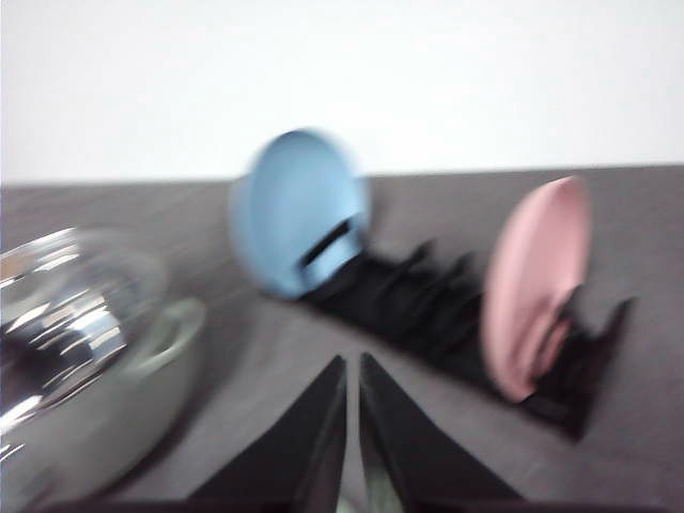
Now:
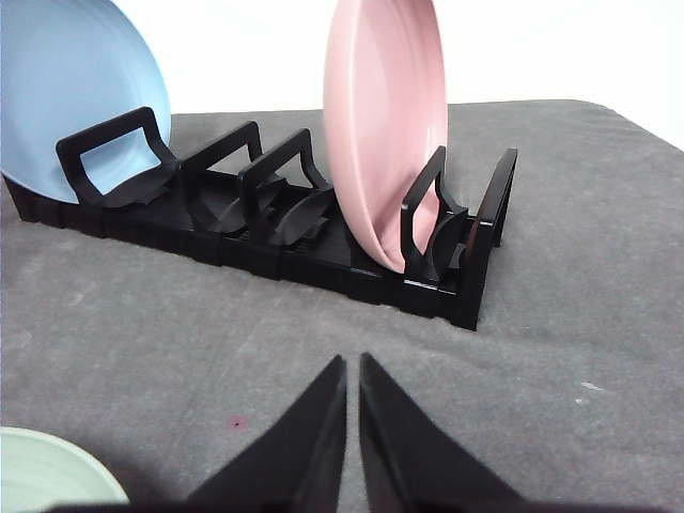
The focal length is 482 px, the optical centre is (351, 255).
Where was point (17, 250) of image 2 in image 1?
[269, 322]
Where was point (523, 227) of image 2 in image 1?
[637, 341]
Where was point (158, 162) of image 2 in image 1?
[352, 251]
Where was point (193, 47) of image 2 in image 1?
[371, 127]
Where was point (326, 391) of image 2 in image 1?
on the gripper
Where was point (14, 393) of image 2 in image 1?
hidden
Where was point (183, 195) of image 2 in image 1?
[378, 308]
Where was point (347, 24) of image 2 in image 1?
[504, 273]
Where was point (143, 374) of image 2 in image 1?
hidden
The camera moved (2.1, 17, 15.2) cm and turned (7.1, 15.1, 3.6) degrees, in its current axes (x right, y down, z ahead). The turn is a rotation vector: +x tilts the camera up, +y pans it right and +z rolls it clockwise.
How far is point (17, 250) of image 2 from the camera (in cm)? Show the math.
Match in image 1: (269, 322)
Lens distortion: small
Corrected for the turn = (269, 322) rotated by (-7.1, -15.1, -3.6) degrees = (131, 403)
Disparity in y = 403 − 250 = 153 px
Pixels from centre = 403 − 255 = 148 px
Depth = (focal length × move down − pixels from centre × move ahead) ÷ disparity = (482 × 17 − 148 × 15.2) ÷ 153 = (8194 − 2249.6) ÷ 153 = 5944.4 ÷ 153 = 38.9 cm
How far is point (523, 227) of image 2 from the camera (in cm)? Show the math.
Match in image 1: (637, 341)
Lens distortion: small
Corrected for the turn = (637, 341) rotated by (-7.1, -15.1, -3.6) degrees = (496, 378)
Disparity in y = 378 − 227 = 151 px
Pixels from centre = 378 − 255 = 123 px
Depth = (focal length × move down − pixels from centre × move ahead) ÷ disparity = (482 × 17 − 123 × 15.2) ÷ 151 = (8194 − 1869.6) ÷ 151 = 6324.4 ÷ 151 = 41.9 cm
